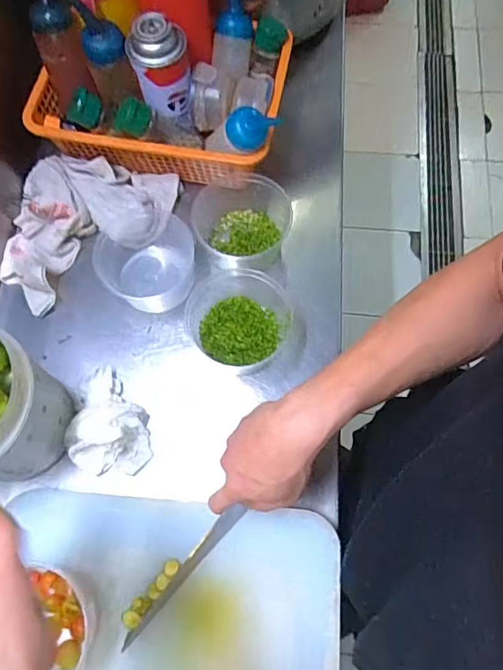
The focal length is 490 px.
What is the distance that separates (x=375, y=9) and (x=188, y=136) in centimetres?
134.8

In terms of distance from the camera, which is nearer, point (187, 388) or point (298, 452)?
point (298, 452)

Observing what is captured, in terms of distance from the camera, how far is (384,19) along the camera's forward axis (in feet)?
4.958

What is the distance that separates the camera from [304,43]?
687mm

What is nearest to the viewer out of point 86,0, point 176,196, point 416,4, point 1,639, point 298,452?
point 1,639

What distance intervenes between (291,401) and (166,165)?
0.359 meters

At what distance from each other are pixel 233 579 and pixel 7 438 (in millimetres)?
252

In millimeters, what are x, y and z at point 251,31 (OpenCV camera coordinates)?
(0, -368, 596)

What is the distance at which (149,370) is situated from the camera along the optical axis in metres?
0.575

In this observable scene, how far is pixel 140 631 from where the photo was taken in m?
0.459

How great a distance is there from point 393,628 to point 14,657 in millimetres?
245

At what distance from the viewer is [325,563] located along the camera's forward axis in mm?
477

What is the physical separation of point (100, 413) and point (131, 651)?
22.4 cm

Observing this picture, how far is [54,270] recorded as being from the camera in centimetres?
60.1

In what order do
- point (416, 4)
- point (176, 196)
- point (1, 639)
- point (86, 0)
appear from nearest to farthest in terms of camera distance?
point (1, 639) → point (86, 0) → point (176, 196) → point (416, 4)

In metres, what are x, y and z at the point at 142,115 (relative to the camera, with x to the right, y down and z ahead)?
(-0.124, -0.249, 0.559)

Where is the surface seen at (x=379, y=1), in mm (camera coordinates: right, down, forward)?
(397, -1032, 1523)

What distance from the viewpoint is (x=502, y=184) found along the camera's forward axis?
149.9 cm

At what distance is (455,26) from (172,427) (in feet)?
5.356

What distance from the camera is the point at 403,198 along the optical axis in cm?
148.5

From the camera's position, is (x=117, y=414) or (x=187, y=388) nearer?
(x=117, y=414)

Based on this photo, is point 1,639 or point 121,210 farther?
point 121,210

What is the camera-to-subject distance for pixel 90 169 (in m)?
0.617
